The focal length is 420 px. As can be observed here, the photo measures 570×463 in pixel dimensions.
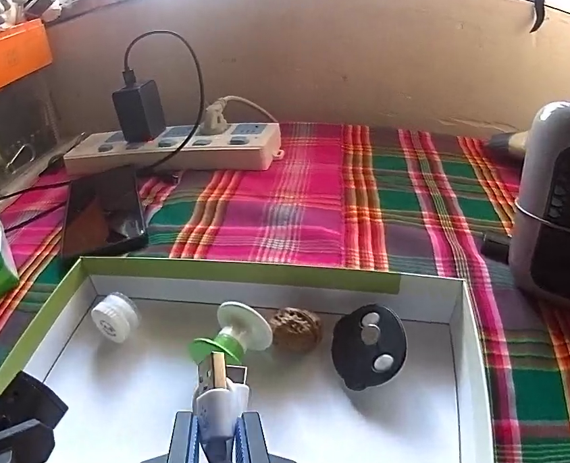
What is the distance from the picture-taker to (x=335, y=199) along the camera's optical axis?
361mm

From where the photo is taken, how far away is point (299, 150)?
454 mm

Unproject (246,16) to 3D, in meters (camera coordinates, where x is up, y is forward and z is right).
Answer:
(0.283, 0.490, -0.037)

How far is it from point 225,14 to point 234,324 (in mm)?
442

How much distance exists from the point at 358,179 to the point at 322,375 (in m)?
0.230

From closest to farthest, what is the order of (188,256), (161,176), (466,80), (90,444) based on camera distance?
(90,444), (188,256), (161,176), (466,80)

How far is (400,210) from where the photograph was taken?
344mm

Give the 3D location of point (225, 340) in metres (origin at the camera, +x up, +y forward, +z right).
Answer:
(-0.054, 0.199, -0.029)

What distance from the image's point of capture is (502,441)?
6.67 inches

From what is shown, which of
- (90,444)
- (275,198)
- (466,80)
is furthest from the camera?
(466,80)

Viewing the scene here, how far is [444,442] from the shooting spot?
0.561 feet

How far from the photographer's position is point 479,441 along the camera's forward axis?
0.147 metres

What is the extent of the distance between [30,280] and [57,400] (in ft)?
0.646

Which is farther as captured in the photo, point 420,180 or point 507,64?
point 507,64

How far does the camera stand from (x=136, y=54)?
20.93 inches

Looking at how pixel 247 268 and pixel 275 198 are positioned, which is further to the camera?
pixel 275 198

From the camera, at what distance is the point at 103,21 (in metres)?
0.507

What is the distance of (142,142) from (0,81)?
21.8cm

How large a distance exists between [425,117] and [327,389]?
0.430m

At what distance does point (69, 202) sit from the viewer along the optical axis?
0.376m

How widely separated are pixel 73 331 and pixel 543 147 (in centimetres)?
31.3

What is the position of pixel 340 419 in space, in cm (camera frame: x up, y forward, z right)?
(-8.9, 18.6, 2.9)

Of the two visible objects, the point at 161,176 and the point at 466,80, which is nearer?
the point at 161,176
